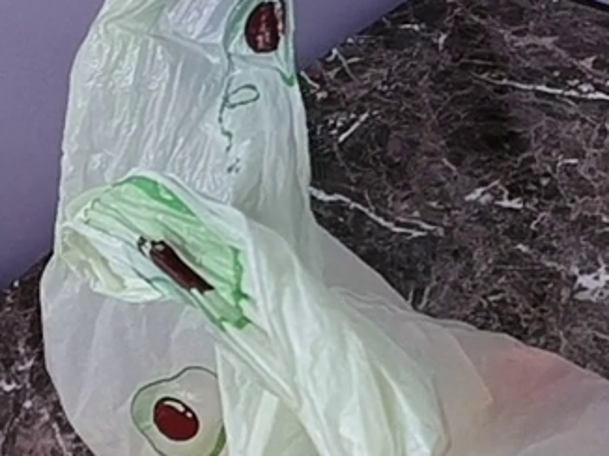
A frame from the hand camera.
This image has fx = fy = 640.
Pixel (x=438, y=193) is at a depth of 460mm.
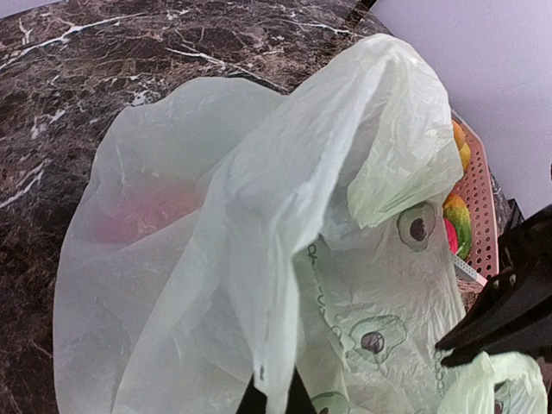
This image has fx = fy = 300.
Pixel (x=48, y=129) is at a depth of 225mm.
